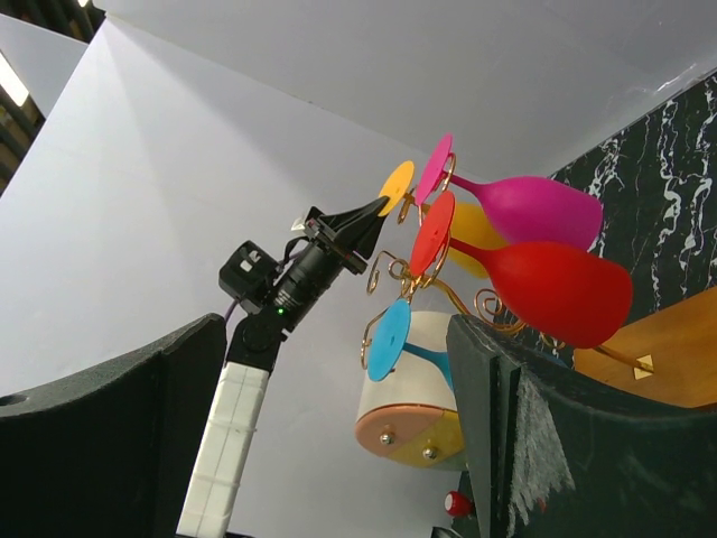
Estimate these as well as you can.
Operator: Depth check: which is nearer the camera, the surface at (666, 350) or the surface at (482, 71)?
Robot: The surface at (666, 350) sits closer.
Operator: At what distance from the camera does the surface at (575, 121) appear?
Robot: Roughly 0.781 meters.
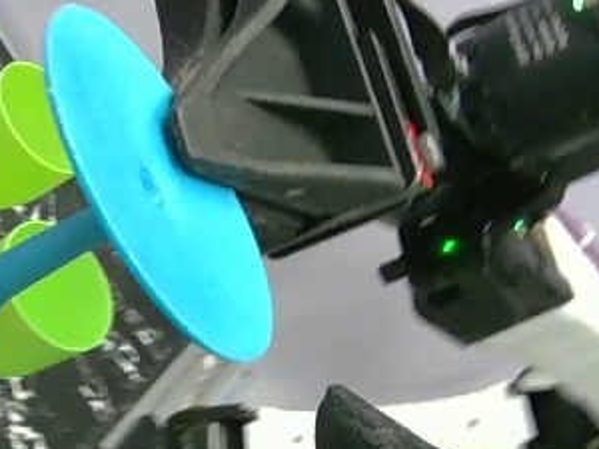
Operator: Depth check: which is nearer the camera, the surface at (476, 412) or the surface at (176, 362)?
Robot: The surface at (476, 412) sits closer.
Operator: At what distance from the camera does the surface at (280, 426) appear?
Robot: Roughly 0.567 meters.
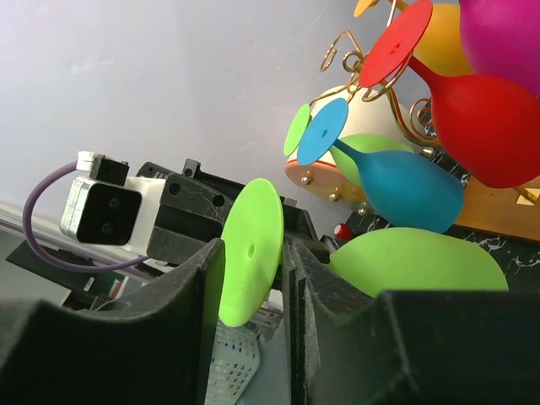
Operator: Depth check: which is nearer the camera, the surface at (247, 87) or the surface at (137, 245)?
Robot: The surface at (137, 245) sits closer.
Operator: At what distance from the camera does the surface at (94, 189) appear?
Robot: Roughly 0.213 meters.
